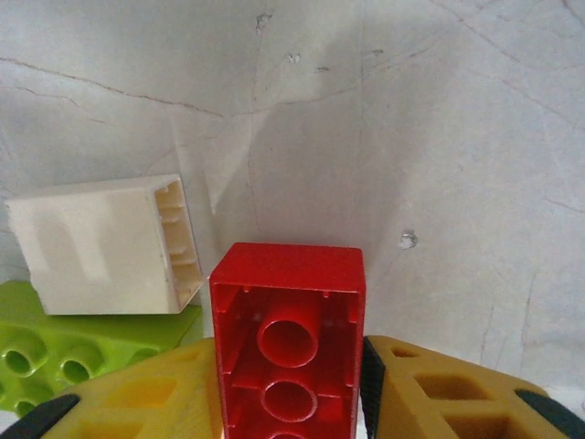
depth from camera for the point at (x=38, y=302)
Give it in cm. -> About 9.8 cm.
How far from the point at (x=240, y=102) is the point at (x=38, y=302) (cm)? -> About 7.8 cm.
Give me the depth of the red brick seen at (x=290, y=312). Give it in cm. -> About 7.5 cm.
how far is the red brick seen at (x=290, y=312) from the cream brick seen at (x=101, y=241) in real life
Give it in cm. -> About 4.6 cm.
Can you tell if the lime green brick seen at (x=55, y=351) is more than 20 cm away from the camera? True or false? -> False.
